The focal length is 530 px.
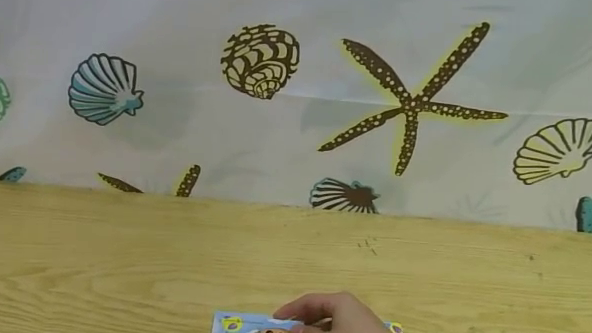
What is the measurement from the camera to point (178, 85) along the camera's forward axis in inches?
23.18

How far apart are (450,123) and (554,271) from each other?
9.88 inches

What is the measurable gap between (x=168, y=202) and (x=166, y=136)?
0.381ft

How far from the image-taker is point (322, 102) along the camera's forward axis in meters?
0.616

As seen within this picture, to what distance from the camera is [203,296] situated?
22.78 inches

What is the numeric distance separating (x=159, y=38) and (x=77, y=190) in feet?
0.933

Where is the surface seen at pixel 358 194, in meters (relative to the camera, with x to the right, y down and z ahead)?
(0.080, 0.041, 0.708)

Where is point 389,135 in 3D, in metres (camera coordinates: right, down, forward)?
(0.105, -0.039, 0.642)

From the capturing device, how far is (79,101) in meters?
0.581

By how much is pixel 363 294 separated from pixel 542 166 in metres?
0.278

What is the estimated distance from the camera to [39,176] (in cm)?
68.7

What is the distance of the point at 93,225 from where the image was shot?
651mm

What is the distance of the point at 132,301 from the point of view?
1.830 feet

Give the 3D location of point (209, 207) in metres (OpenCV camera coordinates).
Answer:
(-0.119, 0.062, 0.714)

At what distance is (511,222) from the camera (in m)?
0.750

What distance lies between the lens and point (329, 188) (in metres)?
0.707
